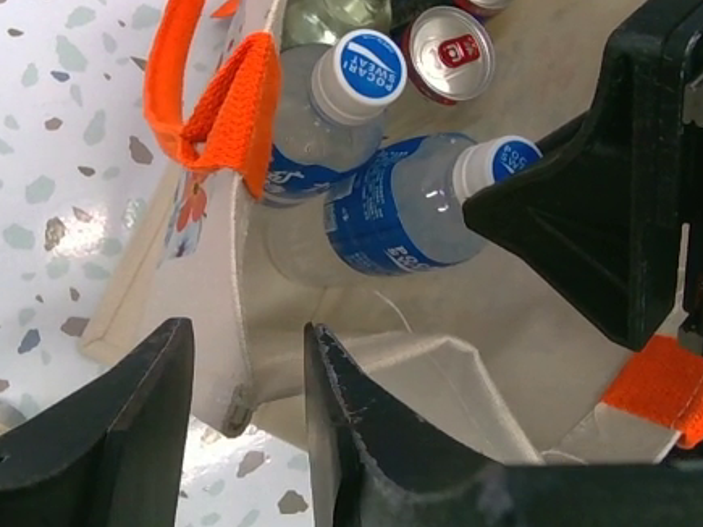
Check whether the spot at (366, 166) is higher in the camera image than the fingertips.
Yes.
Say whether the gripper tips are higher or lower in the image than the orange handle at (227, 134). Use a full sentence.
The gripper tips are lower in the image.
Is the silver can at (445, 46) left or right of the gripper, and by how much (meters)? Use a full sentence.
For the fingers to line up with the silver can at (445, 46), the hand should shift 0.095 meters right.
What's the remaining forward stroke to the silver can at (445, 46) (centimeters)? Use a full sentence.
For the fingertips to be even with the silver can at (445, 46), the arm must advance 20.8 centimeters.
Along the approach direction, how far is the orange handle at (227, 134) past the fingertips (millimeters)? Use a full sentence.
In the gripper's forward direction, the gap from the tips to the orange handle at (227, 134) measures 42 millimeters.
